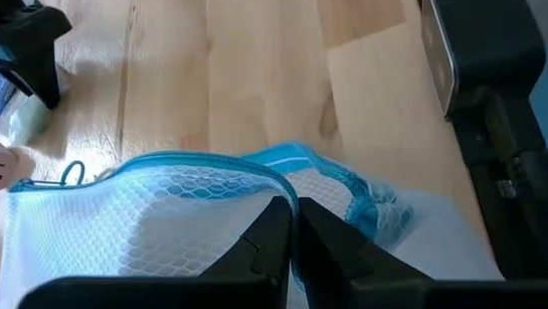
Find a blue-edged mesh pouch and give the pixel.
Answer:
(162, 221)

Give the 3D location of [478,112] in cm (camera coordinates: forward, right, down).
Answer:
(13.5, 8.4, -1.7)

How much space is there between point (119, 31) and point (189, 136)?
16.0 centimetres

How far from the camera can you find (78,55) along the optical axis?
335mm

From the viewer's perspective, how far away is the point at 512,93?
0.109 metres

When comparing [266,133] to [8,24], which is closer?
[266,133]

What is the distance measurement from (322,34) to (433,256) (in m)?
0.135

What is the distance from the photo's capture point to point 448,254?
0.135m

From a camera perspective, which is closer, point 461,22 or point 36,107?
point 461,22

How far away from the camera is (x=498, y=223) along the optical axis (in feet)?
0.441

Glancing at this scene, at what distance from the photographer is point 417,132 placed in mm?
158

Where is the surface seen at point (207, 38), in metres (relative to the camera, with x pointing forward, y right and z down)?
(0.245, -0.051, -0.088)

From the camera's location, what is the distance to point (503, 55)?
10.3cm

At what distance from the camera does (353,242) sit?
0.237ft

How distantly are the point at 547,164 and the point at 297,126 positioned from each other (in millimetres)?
114

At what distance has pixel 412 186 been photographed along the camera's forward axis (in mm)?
153

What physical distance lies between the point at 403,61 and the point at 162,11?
215 mm

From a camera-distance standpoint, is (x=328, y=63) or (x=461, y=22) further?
(x=328, y=63)
